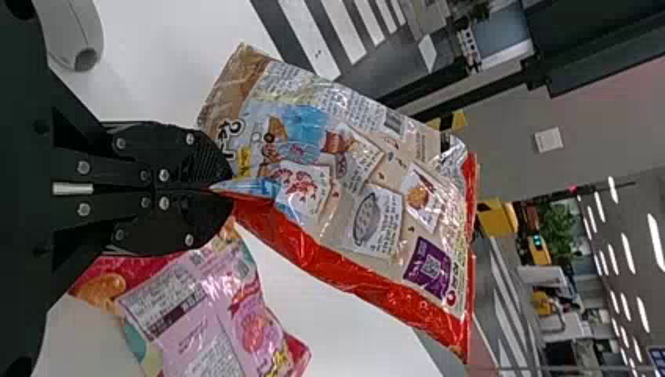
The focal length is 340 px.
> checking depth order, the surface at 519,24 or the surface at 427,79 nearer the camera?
the surface at 427,79
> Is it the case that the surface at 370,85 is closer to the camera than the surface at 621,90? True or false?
false
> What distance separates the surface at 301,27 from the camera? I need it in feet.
7.7 ft
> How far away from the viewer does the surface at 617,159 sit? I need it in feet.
6.1 ft
